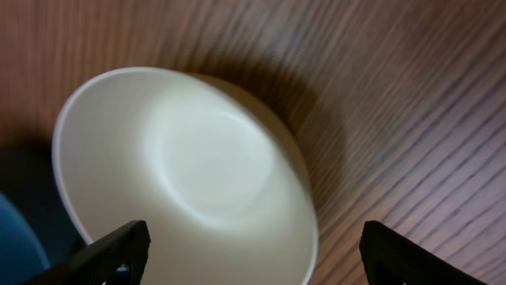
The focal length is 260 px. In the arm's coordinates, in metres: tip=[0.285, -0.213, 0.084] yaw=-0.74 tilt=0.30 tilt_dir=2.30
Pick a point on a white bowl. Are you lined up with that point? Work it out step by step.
White bowl: pixel (178, 157)
Spot straight below the gripper: (288, 147)
Gap right in the picture ≈ -0.090 m
Gap up in the picture ≈ -0.024 m
Picture right, in the arm's axes = (cos(yaw), sin(yaw)) = (cos(-0.74), sin(-0.74)) = (0.738, -0.674)
Picture up, in the arm's axes = (-sin(yaw), cos(yaw)) = (0.674, 0.738)
Move = gap right * picture right + gap up * picture up = -0.090 * (0.738, -0.674) + (-0.024) * (0.674, 0.738) = (-0.083, 0.043) m
New position = tip + move = (0.285, -0.213) + (-0.083, 0.043) = (0.202, -0.170) m
Length of the move = sqrt((-0.083)^2 + 0.043^2) = 0.093 m
Lined up (within 0.02 m)? 0.093 >= 0.02, so no
